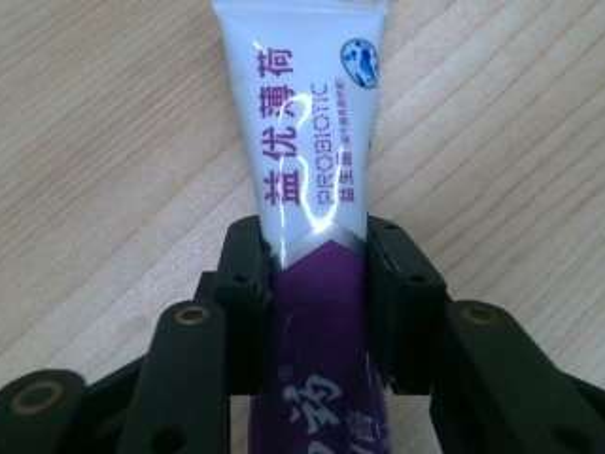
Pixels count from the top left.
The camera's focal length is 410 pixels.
Prompt: Checking: how far is the spot at x=301, y=118 from my camera right now? Reply in plain English.
Response: Somewhere near 8.9 centimetres.

Prompt: Distance of the spot at x=435, y=148 from the lens? Reply in plain English.
Response: Close to 11.7 centimetres.

Prompt: Measure the straight-line distance from the spot at x=55, y=260 to the spot at x=301, y=118. Reply in plain English.
Response: Roughly 8.3 centimetres in a straight line.

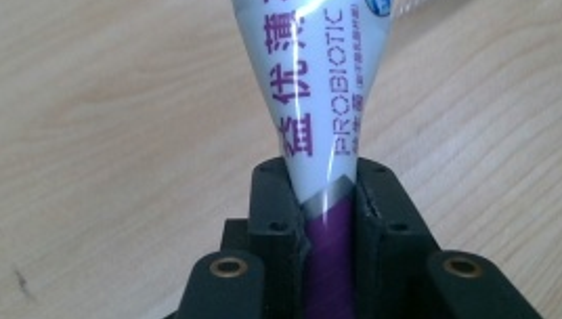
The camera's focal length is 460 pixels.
Prompt: Checking: how far is the spot at x=319, y=80 from my camera right now? Reply in plain English.
Response: Somewhere near 8.6 centimetres.

Prompt: Distance of the spot at x=82, y=252 from the lens? Reply in plain English.
Response: Close to 19.1 centimetres.

Prompt: Measure the straight-line distance from the spot at x=38, y=173 to the spot at x=82, y=252. Reply in plain English.
Response: Roughly 4.6 centimetres in a straight line.

